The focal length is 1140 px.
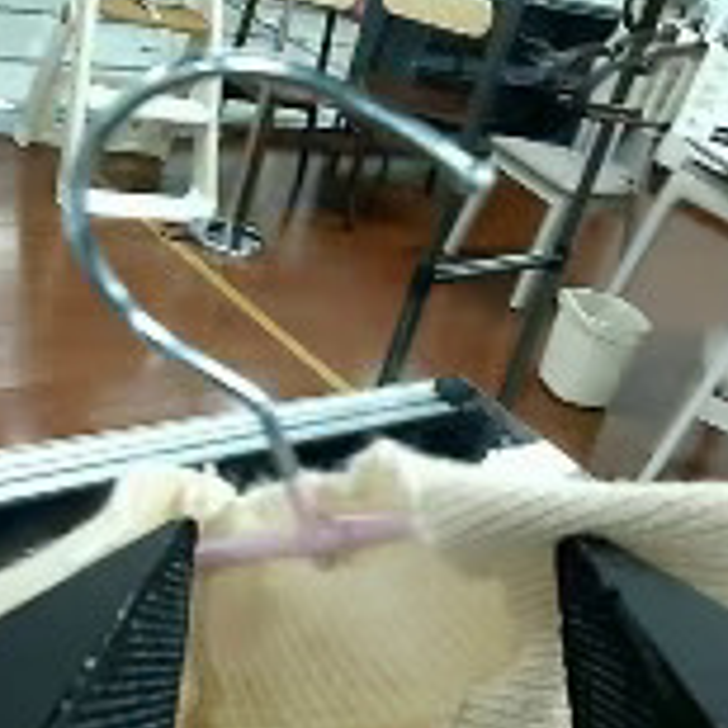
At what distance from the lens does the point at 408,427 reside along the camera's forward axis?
131.3cm

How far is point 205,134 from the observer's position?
3.275 meters

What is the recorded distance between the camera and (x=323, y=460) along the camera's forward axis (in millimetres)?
1206

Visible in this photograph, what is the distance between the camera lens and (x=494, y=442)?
1.356 metres

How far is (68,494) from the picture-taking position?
100.3 centimetres

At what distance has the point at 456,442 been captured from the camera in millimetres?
1329

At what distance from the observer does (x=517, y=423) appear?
4.546 feet
